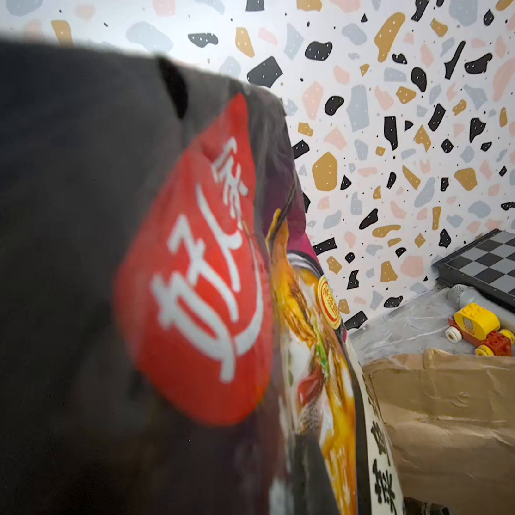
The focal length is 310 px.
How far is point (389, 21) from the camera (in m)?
0.53
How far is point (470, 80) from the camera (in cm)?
60.0
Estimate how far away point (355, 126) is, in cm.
57.4
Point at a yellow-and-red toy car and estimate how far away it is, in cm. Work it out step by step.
Pixel: (475, 325)
Endpoints: (476, 345), (492, 312)
Apparent size = √((492 − 476)² + (345 − 312)²) = 37 px
True size ≈ 6.0 cm
Depth = focal length × true size ÷ apparent size = 310 × 6.0 ÷ 37 = 50.3 cm
